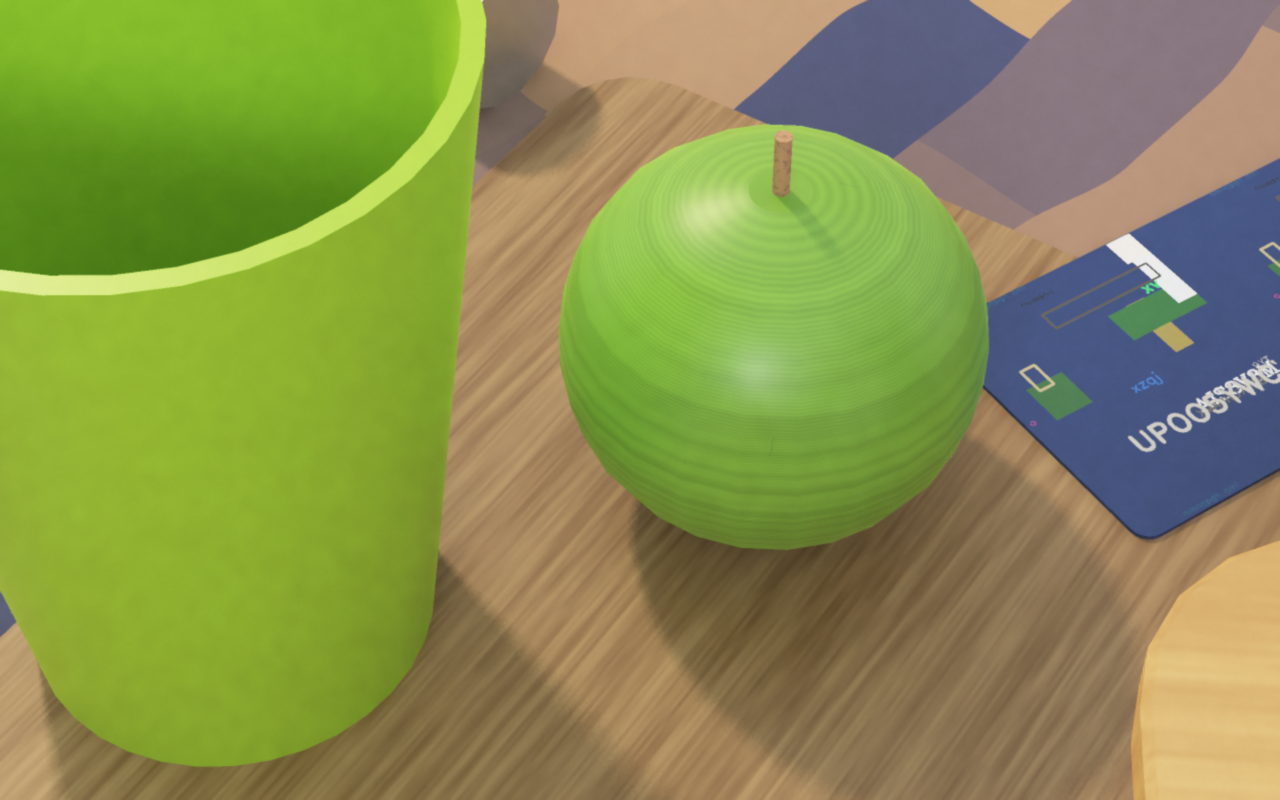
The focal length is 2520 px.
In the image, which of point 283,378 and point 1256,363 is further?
point 1256,363

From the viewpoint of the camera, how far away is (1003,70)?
465 millimetres

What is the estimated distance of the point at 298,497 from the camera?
0.313m

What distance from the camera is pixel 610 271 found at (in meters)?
0.358

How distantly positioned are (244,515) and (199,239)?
2.78 inches

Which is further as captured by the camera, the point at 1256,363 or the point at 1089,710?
the point at 1256,363

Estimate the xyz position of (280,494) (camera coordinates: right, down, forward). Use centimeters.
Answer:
(-4.4, 1.2, 31.0)

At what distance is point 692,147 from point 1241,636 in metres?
0.151

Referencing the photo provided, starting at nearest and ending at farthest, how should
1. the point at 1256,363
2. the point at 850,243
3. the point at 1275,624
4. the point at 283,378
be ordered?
the point at 1275,624 < the point at 283,378 < the point at 850,243 < the point at 1256,363

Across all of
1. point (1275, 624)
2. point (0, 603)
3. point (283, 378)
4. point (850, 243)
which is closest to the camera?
point (1275, 624)

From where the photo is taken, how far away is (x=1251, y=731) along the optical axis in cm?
23.1

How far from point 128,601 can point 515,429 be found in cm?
9.4

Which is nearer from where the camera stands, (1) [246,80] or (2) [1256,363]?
(1) [246,80]

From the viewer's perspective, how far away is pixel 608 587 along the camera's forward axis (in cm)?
38.2

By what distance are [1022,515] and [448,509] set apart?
89 mm

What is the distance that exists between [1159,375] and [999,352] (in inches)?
1.03

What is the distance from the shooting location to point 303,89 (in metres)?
0.348

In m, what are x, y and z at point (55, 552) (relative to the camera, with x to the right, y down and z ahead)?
(-0.074, 0.019, 0.318)

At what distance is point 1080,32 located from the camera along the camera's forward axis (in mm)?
472

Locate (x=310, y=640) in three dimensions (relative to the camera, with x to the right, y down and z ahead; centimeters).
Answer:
(-4.4, 3.2, 34.0)

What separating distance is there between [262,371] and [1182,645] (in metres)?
0.111

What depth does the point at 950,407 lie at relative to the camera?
14.13 inches

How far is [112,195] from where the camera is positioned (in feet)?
1.180
